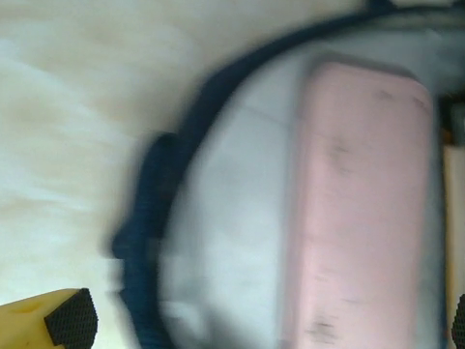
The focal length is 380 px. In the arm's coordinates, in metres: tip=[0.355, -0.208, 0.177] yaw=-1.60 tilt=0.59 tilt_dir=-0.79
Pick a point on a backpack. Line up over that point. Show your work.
Backpack: pixel (206, 336)
Where the gripper would land: (167, 217)
Offset right in the image ≈ 0.019 m
Offset up in the image ≈ -0.073 m
Image right, in the arm's axes = (cos(yaw), sin(yaw)) = (cos(-1.60), sin(-1.60)) = (-0.029, -1.000)
Image up, in the arm's axes = (-sin(yaw), cos(yaw)) = (1.000, -0.029)
Move = offset right × image right + offset up × image up = 0.019 × (-0.029, -1.000) + (-0.073) × (1.000, -0.029) = (-0.074, -0.017) m
Goal = tip + move = (0.355, -0.208) + (-0.074, -0.017) = (0.281, -0.225) m
Distance to move = √((-0.074)² + (-0.017)²) = 0.076 m
Already lined up (within 0.02 m)? 0.076 ≥ 0.02, so no
